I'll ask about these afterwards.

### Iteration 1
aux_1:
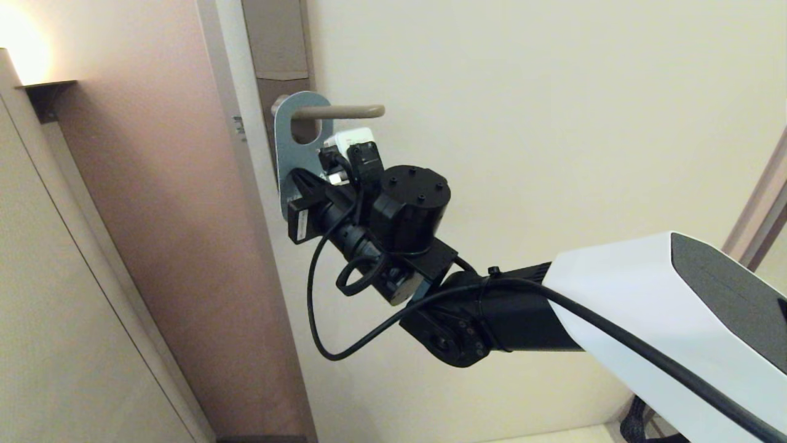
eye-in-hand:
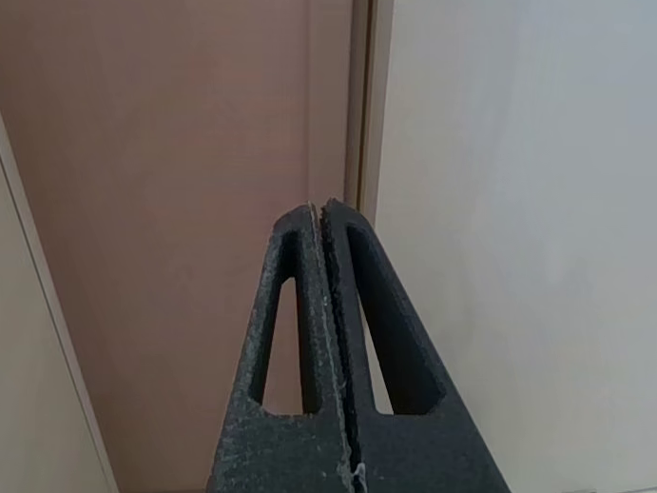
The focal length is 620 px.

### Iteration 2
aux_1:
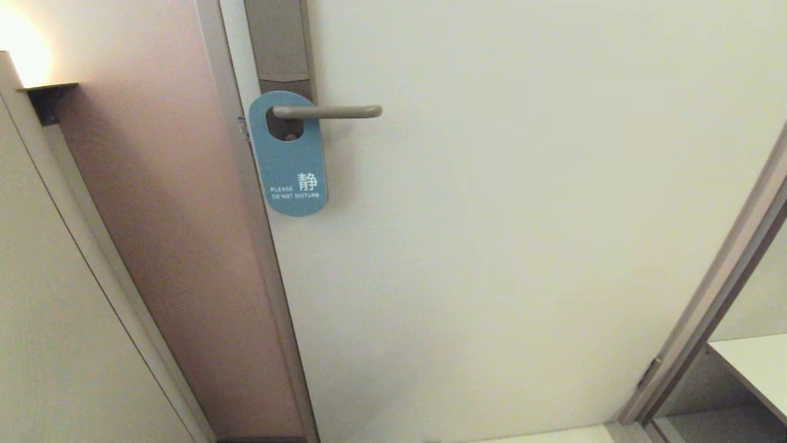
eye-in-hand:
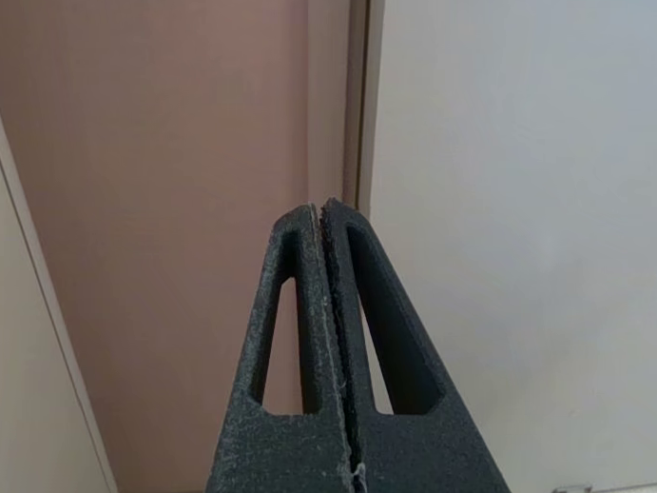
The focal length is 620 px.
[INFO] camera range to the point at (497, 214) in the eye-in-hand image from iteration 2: 59.1 cm
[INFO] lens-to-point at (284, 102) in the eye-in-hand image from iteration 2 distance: 56.6 cm
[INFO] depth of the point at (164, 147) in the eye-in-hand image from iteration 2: 57.3 cm
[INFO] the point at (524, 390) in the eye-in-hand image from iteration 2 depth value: 74.8 cm
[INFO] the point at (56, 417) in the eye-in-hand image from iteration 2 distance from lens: 53.6 cm
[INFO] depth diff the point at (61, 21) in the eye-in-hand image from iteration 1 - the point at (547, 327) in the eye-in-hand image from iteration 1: -19.2 cm
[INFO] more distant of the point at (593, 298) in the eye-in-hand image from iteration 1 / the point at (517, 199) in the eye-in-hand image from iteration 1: The point at (593, 298) in the eye-in-hand image from iteration 1
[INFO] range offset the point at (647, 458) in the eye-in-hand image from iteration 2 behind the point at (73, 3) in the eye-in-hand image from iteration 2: 37.3 cm
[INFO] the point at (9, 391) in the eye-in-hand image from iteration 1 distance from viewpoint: 43.5 cm
